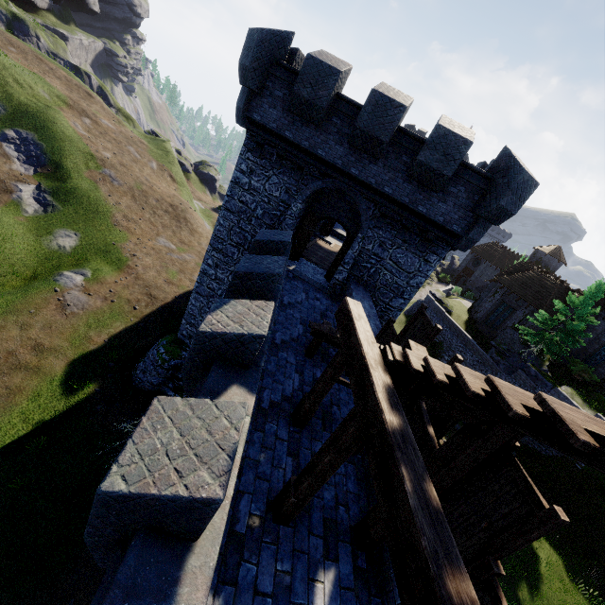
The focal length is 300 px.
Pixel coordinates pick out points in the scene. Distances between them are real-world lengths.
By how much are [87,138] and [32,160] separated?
708 cm

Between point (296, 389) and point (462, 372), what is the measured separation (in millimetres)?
5941

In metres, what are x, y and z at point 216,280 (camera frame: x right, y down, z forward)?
(-4.48, -1.16, 15.84)

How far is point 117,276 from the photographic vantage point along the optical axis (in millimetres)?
23625

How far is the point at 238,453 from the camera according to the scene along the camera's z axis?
4.68 metres

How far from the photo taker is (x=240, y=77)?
1195cm

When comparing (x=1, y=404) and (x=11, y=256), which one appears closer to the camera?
(x=1, y=404)

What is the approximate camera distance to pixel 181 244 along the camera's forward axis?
31.8 m

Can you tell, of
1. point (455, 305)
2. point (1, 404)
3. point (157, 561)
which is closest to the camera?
point (157, 561)

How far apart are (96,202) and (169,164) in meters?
15.9

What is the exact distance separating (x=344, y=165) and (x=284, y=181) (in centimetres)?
276

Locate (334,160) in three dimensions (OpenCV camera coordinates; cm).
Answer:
(124, -556, 1181)

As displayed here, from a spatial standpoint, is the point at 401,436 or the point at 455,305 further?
the point at 455,305

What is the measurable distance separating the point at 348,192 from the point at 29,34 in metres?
61.3

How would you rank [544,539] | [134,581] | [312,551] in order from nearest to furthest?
[134,581] < [312,551] < [544,539]

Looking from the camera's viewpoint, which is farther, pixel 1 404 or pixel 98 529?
pixel 1 404

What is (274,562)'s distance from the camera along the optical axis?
4.65 m

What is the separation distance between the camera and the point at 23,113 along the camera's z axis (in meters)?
30.0

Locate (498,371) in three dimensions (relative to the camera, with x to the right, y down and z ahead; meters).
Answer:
(19.33, 6.75, 29.81)

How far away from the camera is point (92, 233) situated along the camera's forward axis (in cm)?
2630

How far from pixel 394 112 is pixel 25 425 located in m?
20.7

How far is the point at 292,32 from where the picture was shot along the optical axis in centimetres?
1088

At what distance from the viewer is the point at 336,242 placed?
72.6 ft
